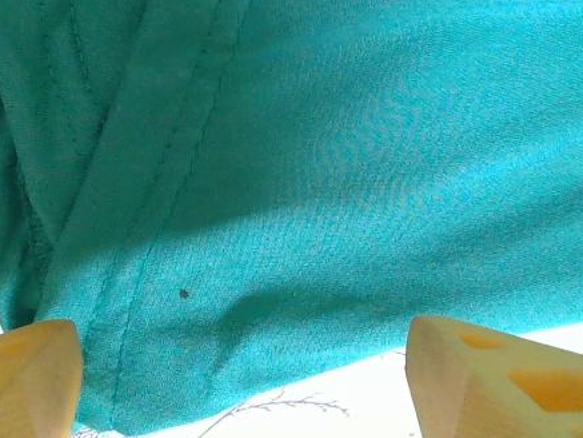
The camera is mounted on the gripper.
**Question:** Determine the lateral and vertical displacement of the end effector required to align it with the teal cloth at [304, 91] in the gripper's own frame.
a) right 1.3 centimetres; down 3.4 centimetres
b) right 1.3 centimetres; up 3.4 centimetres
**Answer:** b

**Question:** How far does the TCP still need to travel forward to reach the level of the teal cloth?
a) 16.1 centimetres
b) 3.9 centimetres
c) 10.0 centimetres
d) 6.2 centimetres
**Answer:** b

